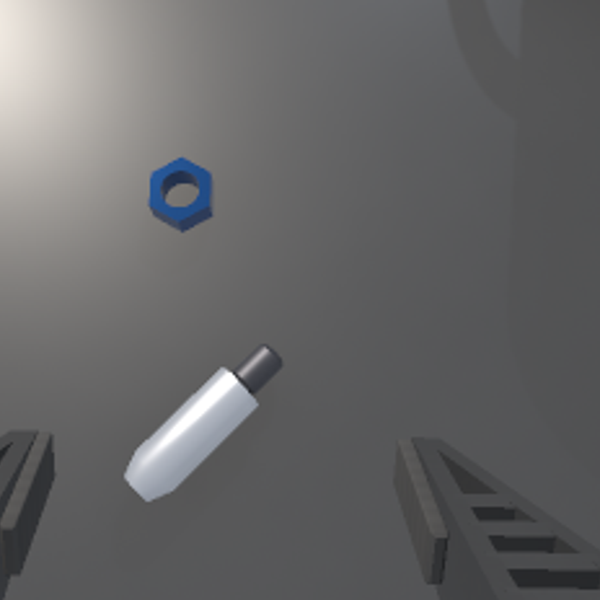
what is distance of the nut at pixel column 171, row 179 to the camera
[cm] 25.2 cm
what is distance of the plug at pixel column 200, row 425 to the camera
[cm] 22.3 cm
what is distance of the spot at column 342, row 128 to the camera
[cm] 26.4 cm
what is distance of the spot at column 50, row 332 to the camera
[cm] 24.5 cm
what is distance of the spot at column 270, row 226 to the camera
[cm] 25.5 cm
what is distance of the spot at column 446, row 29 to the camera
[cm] 27.3 cm
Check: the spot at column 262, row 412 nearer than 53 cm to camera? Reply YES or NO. YES
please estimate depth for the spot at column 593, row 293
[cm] 25.0 cm
